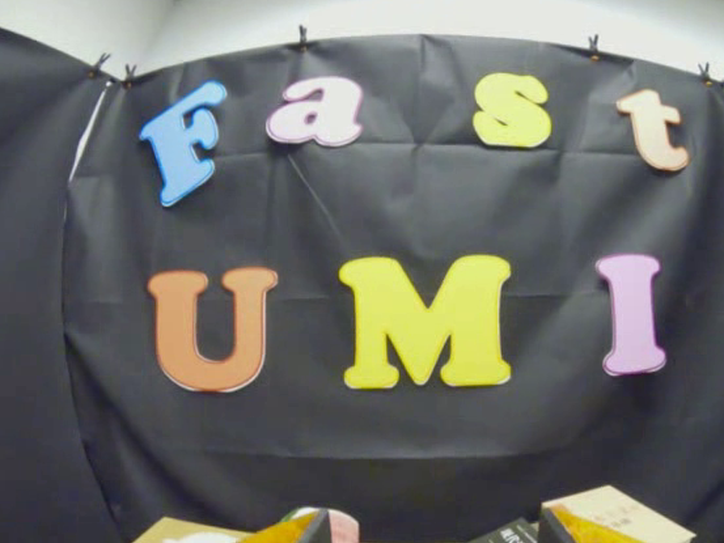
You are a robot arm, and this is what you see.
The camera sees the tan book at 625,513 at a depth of 49.7 cm.
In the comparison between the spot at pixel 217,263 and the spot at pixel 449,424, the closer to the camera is the spot at pixel 449,424.
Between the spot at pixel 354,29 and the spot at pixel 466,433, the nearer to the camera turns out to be the spot at pixel 466,433.
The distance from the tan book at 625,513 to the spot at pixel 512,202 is 76.4 cm.
